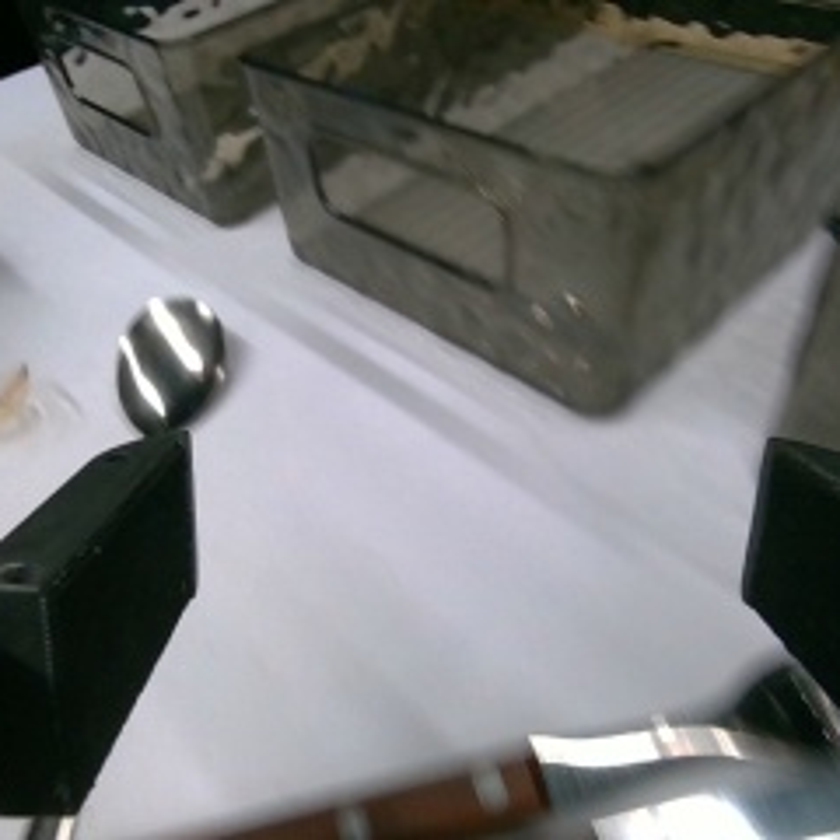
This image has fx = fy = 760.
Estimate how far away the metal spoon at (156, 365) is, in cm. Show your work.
Actual span: about 3.4 cm
Opposite edges: (117, 365), (222, 365)
Span in the image = 222 - 117 = 105 px
Depth = focal length * actual span / span in the image = 760 * 3.4 / 105 = 24.6 cm
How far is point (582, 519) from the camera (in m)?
0.194
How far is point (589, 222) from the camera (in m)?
0.176
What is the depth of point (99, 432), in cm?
24.2
